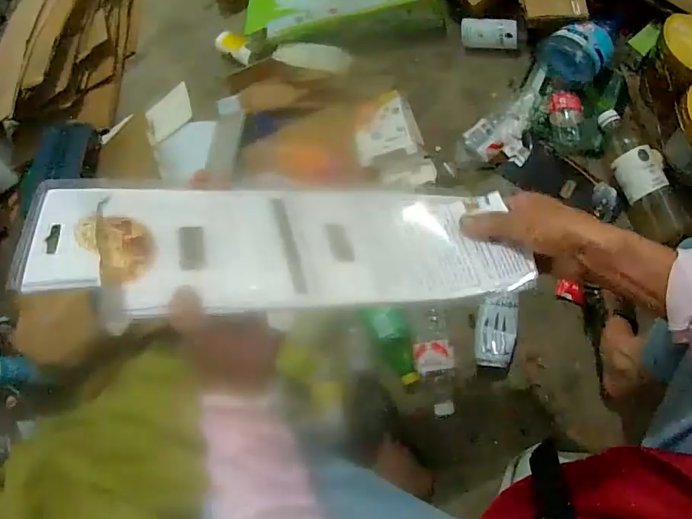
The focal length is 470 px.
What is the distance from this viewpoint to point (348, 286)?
327mm

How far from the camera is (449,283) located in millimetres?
351

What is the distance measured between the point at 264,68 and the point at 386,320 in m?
0.578

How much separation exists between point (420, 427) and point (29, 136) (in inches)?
46.89

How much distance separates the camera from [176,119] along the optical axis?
1.038m

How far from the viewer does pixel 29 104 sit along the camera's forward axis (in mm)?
1006

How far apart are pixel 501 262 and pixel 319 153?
534mm

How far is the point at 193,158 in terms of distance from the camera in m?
0.981

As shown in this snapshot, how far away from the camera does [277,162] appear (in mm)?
837

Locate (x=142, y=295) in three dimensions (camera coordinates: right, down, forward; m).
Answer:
(-0.128, 0.021, 0.276)

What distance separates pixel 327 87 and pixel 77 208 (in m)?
0.688

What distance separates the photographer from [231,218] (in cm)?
33.9

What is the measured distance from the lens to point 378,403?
0.738 metres

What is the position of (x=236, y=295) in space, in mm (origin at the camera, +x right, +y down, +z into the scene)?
(-70, 22, 295)

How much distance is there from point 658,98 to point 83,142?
1276 mm

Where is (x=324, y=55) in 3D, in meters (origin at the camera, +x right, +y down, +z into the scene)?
(-0.042, -0.407, 0.880)

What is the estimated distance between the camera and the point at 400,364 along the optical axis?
29.28 inches
